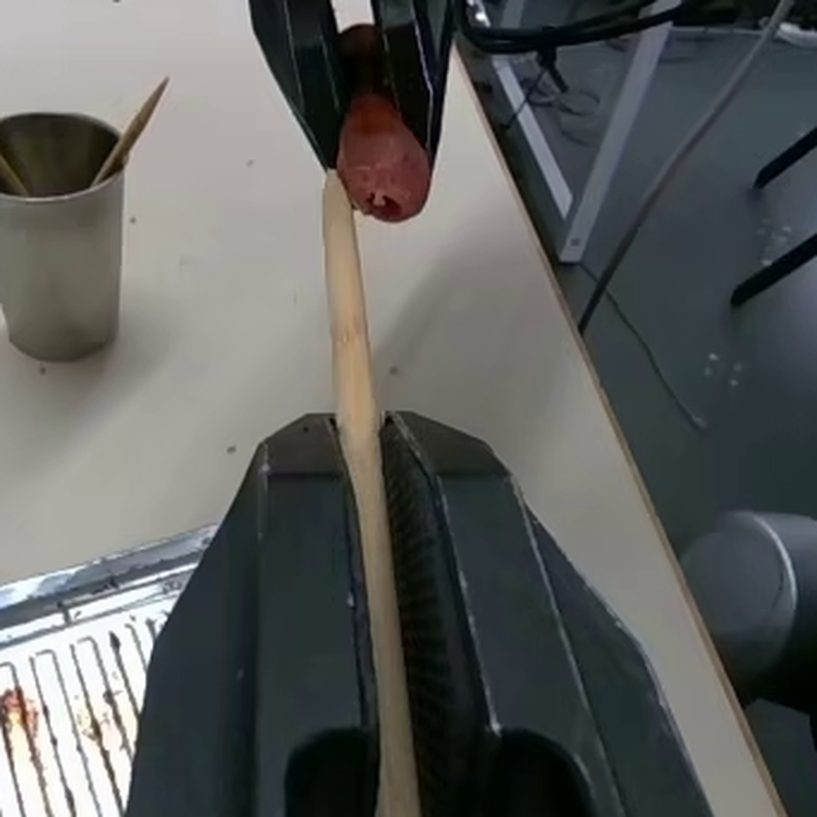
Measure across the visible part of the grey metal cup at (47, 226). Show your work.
Real span ≈ 9.7 cm
Endpoints: (33, 113), (64, 360)
Span in pixels = √((64 − 33)² + (360 − 113)²) = 249 px
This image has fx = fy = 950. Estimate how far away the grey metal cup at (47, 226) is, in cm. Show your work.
Depth = focal length × real span ÷ span in pixels = 950 × 9.7 ÷ 249 = 37.0 cm
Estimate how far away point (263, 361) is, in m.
0.385
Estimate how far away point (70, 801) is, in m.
0.247
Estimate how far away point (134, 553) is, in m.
0.307
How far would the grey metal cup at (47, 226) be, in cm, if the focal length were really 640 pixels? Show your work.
Depth = focal length × real span ÷ span in pixels = 640 × 9.7 ÷ 249 = 24.9 cm
